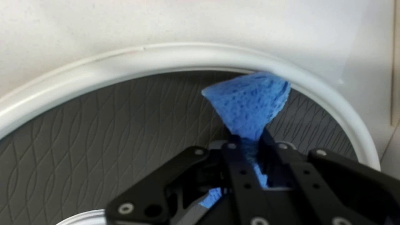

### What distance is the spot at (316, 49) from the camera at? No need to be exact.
21 cm

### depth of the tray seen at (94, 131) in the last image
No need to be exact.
16 cm

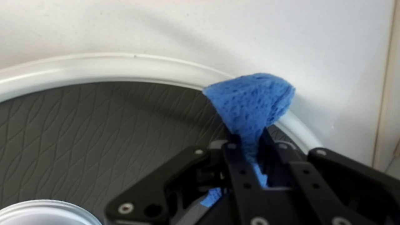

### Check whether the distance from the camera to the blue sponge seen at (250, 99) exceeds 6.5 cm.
yes

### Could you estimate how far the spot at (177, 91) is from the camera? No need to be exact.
17 cm

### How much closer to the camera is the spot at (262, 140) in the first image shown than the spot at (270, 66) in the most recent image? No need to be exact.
7 cm

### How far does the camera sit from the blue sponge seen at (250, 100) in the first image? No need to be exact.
14 cm

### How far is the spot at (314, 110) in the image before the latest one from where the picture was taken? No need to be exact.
20 cm

